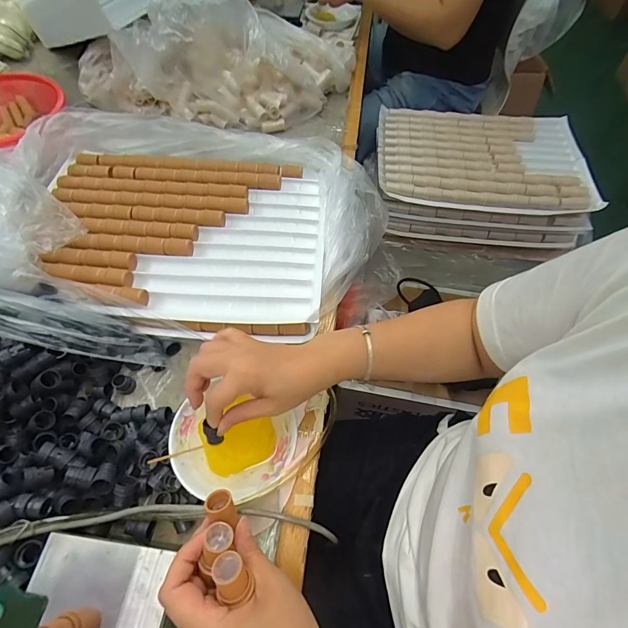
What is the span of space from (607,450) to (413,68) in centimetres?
106.4

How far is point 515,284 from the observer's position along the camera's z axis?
1.046 feet

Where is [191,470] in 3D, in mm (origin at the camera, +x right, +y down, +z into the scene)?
(-129, 165, 378)

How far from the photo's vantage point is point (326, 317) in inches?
18.70

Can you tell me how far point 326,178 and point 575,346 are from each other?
17.68 inches

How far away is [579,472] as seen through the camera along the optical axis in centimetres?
19.1

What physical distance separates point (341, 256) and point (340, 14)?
2.814 feet

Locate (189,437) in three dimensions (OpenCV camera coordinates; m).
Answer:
(-0.138, 0.137, 0.398)

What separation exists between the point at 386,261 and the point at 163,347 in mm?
572

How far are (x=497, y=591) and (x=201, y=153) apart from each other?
2.204 ft

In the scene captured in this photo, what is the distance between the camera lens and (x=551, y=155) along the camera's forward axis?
81.1 centimetres

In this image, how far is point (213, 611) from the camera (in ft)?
0.773

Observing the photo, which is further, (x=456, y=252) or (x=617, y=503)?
(x=456, y=252)

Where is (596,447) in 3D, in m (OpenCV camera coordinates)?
(0.148, 0.070, 0.188)

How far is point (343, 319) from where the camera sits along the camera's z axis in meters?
0.728

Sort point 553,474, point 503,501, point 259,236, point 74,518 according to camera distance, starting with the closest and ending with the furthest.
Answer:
point 553,474 < point 503,501 < point 74,518 < point 259,236

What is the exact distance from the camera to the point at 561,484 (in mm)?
197

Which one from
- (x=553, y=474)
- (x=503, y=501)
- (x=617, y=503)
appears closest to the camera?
(x=617, y=503)

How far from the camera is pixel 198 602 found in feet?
0.778

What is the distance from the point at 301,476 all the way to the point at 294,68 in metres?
0.708

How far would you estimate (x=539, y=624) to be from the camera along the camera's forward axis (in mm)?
182

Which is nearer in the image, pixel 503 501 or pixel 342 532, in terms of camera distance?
pixel 503 501

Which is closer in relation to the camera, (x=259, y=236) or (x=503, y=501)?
(x=503, y=501)
